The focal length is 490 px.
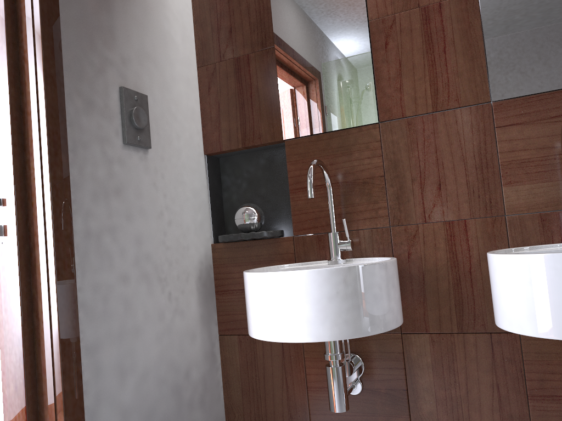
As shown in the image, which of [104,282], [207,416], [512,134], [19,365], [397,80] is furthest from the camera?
[207,416]

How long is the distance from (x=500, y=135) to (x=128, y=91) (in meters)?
1.05

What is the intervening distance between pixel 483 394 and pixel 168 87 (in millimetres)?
1316

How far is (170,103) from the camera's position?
158 cm

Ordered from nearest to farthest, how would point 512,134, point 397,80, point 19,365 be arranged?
1. point 19,365
2. point 512,134
3. point 397,80

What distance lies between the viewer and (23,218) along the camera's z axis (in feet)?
3.70

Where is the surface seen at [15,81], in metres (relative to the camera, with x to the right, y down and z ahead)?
(-0.63, -0.30, 1.15)

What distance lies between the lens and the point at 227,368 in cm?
167

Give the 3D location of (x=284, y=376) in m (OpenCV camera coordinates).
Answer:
(0.01, 0.54, 1.59)

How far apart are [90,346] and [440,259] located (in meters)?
0.96

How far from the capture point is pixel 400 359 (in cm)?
143

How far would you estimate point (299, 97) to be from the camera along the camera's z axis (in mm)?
1582

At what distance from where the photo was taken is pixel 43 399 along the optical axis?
1101 millimetres

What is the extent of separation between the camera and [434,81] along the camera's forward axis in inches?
55.7

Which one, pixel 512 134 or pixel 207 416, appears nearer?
pixel 512 134

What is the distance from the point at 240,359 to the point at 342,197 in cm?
65

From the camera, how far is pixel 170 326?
146cm

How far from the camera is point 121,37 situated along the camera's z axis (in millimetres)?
1397

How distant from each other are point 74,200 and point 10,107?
10.1 inches

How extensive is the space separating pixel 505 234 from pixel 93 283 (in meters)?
1.09

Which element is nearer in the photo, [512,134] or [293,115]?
[512,134]

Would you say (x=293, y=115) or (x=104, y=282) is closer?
(x=104, y=282)

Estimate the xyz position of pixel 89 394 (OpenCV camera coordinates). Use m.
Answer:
(-0.45, 0.44, 1.15)
